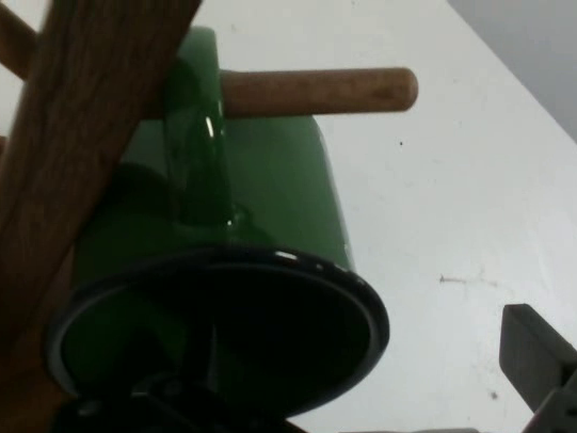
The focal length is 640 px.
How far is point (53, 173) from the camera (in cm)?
15.6
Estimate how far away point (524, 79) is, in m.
0.589
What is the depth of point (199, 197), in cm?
14.7
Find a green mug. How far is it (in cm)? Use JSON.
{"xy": [217, 202], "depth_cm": 14.8}
